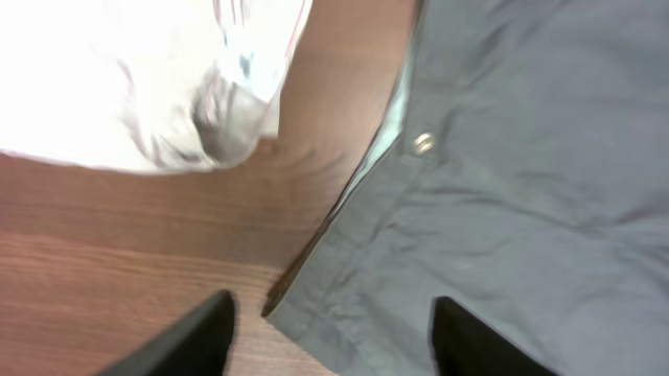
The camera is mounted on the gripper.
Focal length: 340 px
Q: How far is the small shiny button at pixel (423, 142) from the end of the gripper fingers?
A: 26.0 centimeters
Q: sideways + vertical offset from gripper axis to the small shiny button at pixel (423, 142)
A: 8.5 centimeters right, 3.1 centimeters down
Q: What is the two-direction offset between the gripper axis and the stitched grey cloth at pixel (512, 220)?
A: 17.8 centimeters right, 10.5 centimeters down
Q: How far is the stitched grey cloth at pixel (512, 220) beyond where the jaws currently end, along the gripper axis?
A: 22.0 centimeters
